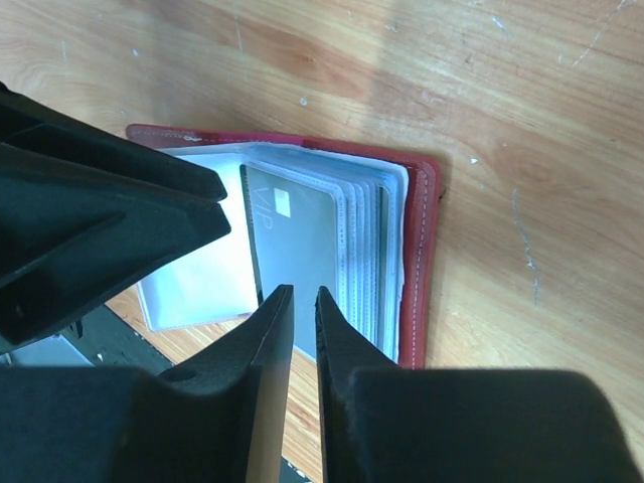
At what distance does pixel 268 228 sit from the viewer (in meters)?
0.184

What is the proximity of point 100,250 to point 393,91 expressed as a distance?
112 mm

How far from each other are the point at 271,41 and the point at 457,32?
72mm

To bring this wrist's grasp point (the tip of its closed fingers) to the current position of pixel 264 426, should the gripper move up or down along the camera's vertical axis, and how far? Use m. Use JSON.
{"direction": "down", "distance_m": 0.017}

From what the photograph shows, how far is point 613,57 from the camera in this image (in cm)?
10.9

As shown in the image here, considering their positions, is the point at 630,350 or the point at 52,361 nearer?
the point at 630,350

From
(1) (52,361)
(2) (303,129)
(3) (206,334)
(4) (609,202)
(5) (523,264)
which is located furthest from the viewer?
(1) (52,361)

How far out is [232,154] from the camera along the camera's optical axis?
179 millimetres

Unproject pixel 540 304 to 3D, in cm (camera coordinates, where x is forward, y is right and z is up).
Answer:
(14.9, 7.5, -2.2)

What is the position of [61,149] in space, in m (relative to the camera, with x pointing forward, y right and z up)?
(0.146, -0.089, 0.032)

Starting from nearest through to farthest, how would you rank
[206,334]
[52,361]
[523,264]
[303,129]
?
[523,264] → [303,129] → [206,334] → [52,361]

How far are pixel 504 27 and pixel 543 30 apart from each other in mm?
10

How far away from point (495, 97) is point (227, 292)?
0.156 m

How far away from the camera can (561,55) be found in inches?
4.52

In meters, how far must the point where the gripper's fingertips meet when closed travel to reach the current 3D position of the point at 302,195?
0.037

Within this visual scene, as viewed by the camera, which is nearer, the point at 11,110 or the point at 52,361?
the point at 11,110

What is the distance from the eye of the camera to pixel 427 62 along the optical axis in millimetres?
136

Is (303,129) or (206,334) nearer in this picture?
(303,129)

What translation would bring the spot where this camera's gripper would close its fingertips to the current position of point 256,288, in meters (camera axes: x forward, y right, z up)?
(0.071, -0.027, -0.005)

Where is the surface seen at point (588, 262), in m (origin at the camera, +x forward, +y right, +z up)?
(0.134, 0.083, -0.006)

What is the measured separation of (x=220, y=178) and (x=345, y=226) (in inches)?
2.65

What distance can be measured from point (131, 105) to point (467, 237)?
7.43 inches

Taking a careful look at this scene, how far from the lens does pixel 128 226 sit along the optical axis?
142mm

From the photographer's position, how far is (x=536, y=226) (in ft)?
0.453

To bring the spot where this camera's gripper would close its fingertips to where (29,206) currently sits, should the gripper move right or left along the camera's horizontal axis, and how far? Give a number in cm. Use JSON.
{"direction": "left", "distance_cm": 8.0}

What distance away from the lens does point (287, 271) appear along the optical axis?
0.186 metres

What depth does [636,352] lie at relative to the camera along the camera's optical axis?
0.137 metres
